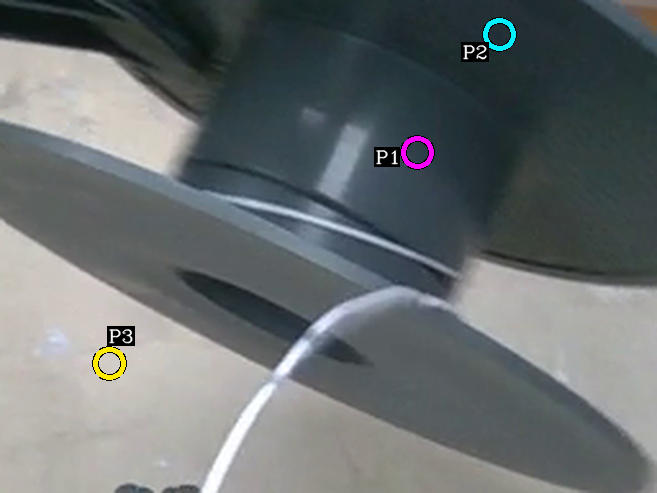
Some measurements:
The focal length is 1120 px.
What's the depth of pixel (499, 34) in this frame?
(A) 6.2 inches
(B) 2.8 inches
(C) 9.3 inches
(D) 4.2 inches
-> (C) 9.3 inches
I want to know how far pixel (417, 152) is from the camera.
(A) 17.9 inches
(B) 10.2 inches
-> (B) 10.2 inches
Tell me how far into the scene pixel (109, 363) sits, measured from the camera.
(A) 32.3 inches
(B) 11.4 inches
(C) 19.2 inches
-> (C) 19.2 inches
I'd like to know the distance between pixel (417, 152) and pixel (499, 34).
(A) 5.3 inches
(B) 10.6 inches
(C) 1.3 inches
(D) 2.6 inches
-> (C) 1.3 inches
